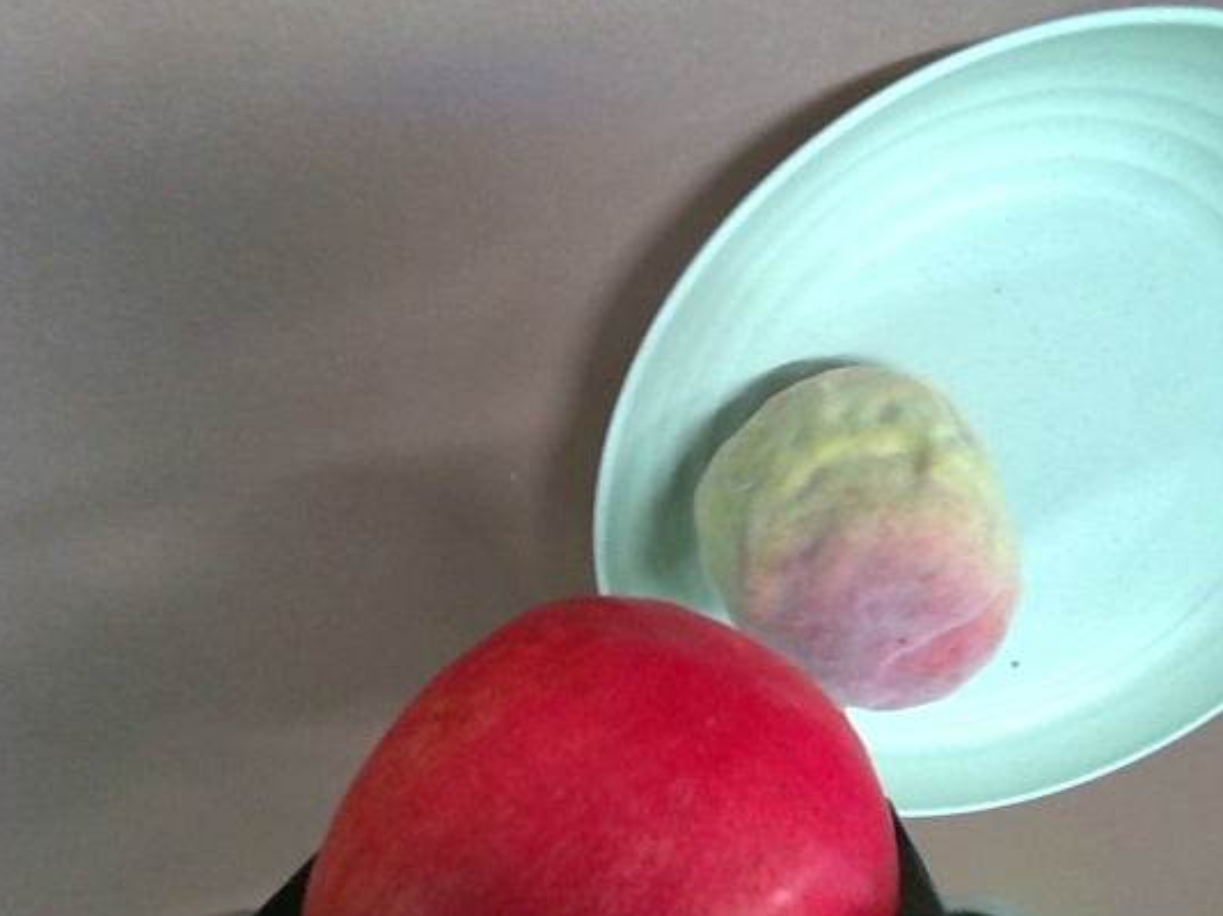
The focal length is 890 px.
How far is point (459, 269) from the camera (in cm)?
19.7
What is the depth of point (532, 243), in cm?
19.6
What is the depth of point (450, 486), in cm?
22.4
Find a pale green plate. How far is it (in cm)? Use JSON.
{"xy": [1116, 225], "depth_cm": 20.9}
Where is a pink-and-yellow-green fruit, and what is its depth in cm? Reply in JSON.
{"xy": [855, 534], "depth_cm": 17.7}
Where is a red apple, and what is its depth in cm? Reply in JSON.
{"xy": [617, 839], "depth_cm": 9.8}
